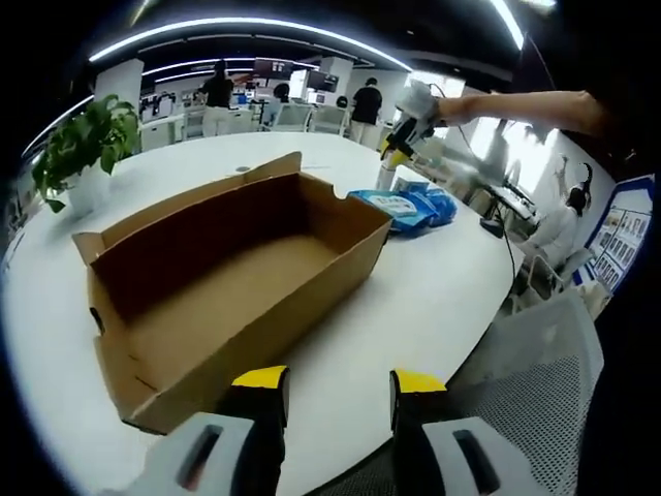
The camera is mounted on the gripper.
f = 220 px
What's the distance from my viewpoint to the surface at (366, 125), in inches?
That's 112.3 inches.
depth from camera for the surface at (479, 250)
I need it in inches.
I'd estimate 17.4 inches.
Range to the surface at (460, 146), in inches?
123.2 inches.
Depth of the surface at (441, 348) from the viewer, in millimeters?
Maybe 227 millimeters.
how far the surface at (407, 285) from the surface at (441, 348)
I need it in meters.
roughly 0.102 meters
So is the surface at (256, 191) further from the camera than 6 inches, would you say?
Yes.
